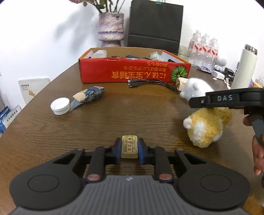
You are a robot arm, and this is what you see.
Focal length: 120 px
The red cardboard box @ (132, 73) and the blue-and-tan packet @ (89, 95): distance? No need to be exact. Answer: About 13 cm.
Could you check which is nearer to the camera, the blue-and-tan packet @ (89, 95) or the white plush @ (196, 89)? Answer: The white plush.
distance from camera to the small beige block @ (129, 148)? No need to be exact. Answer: About 13 cm.
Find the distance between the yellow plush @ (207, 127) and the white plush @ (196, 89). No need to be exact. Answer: About 8 cm.
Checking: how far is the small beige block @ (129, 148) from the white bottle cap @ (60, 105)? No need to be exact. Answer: About 16 cm.
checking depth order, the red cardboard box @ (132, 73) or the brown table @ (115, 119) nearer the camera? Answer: The brown table.
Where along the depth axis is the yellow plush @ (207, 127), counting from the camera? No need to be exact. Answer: About 14 cm.
